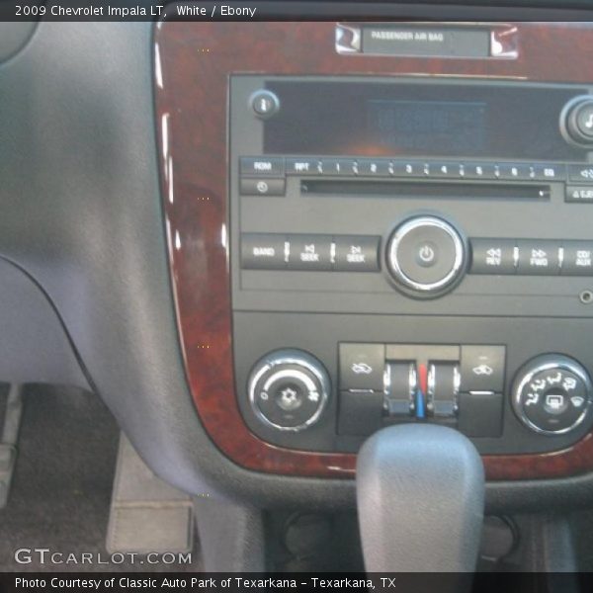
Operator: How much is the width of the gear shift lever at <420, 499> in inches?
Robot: 2.2 inches.
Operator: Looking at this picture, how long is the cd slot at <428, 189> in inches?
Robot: 4.8 inches.
